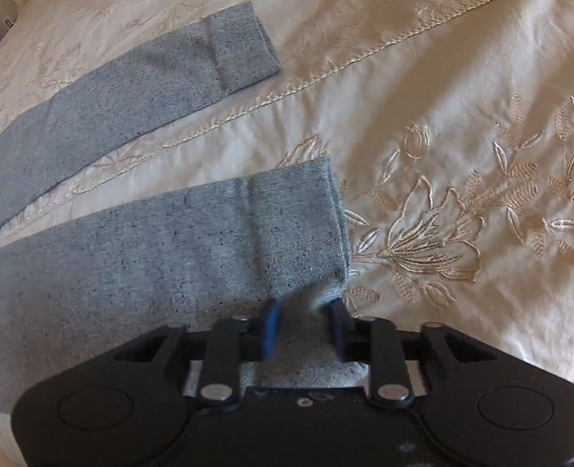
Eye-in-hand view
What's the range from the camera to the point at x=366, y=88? Roughly 0.173 metres from the viewpoint.
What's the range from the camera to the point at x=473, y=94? Roughly 0.136 metres from the viewpoint.
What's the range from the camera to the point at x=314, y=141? Roughly 0.181 metres from the viewpoint.
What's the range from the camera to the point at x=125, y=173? Roughly 0.214 metres from the viewpoint.
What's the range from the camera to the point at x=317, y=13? Roughly 0.231 metres from the viewpoint.
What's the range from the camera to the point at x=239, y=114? Roughly 0.206 metres from the viewpoint.
